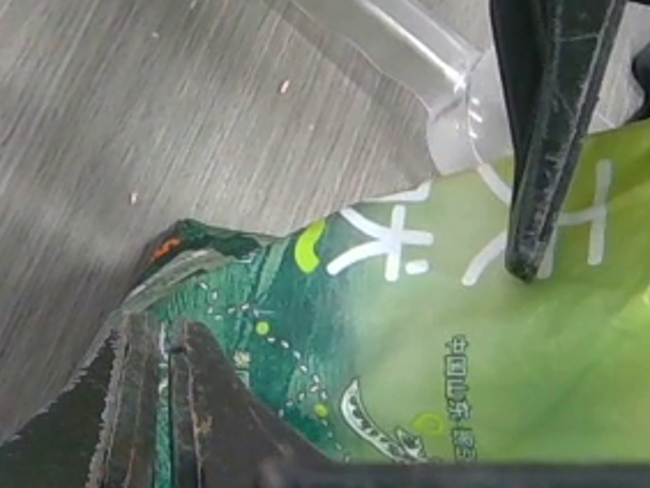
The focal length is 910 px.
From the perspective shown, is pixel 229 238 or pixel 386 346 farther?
pixel 229 238

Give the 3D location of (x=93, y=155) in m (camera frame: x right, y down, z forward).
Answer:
(-0.079, -0.031, 0.303)

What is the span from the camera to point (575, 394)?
171 mm

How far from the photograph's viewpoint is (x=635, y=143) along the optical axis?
0.632 ft

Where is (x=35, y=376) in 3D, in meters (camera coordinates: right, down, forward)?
(-0.094, 0.043, 0.285)

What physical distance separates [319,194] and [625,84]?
20.8cm

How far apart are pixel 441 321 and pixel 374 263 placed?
1.9 centimetres

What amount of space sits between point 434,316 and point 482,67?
0.830ft

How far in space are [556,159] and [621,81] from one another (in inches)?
13.46

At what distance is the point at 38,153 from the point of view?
29.1 centimetres

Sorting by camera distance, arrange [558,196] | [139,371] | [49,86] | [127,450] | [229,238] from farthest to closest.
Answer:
[229,238] > [49,86] > [558,196] > [139,371] > [127,450]

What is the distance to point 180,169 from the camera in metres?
0.324

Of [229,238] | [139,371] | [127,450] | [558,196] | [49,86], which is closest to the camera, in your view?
[127,450]

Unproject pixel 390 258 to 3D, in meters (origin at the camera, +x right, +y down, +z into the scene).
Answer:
(0.013, 0.003, 0.193)

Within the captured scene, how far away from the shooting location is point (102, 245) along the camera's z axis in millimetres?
303

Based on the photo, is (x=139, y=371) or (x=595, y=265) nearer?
(x=139, y=371)

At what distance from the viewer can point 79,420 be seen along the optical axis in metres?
0.095

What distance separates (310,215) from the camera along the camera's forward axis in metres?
0.357

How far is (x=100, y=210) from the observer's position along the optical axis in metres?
0.303

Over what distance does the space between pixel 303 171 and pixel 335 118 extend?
0.092 feet

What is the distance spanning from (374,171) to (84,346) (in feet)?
0.474

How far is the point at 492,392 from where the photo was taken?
0.177 metres

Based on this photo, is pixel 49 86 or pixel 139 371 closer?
pixel 139 371
